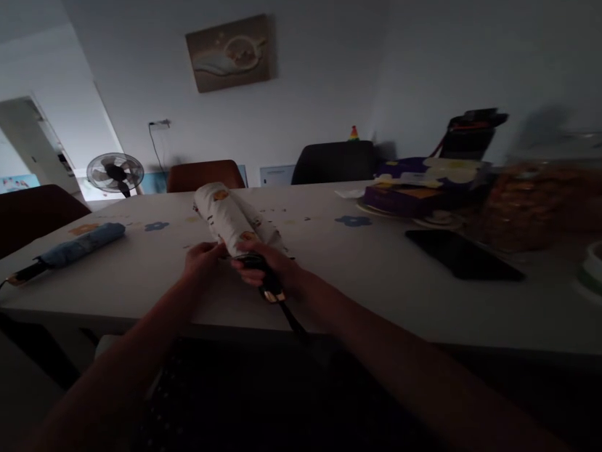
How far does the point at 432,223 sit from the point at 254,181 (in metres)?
1.525

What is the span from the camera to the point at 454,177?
607 mm

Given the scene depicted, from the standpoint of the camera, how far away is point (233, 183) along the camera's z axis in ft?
3.758

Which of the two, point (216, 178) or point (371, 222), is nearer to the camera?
point (371, 222)

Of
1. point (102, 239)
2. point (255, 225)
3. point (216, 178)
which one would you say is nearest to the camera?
point (255, 225)

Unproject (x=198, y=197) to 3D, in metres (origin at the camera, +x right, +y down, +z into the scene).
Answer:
(-0.181, -0.070, 0.379)

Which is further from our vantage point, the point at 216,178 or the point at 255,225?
the point at 216,178

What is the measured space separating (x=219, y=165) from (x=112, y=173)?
3.577ft

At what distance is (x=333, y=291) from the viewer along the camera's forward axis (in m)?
0.322

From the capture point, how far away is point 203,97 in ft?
4.888

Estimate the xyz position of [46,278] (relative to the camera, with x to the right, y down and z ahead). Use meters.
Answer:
(-0.513, 0.151, 0.325)

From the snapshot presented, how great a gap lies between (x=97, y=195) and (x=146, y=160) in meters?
3.015

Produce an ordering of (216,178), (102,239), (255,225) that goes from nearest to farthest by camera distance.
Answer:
(255,225), (102,239), (216,178)

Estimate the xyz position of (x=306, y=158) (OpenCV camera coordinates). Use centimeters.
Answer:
(2.5, -56.9, 152.2)

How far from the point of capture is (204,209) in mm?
367

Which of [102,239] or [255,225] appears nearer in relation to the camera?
[255,225]

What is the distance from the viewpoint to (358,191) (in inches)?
33.02

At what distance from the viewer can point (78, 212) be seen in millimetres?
850

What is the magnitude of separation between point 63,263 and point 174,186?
823 mm

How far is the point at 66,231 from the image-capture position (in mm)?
536

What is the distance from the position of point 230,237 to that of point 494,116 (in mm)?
751

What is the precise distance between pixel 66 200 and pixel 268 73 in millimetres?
1642

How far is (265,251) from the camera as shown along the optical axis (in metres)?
0.325
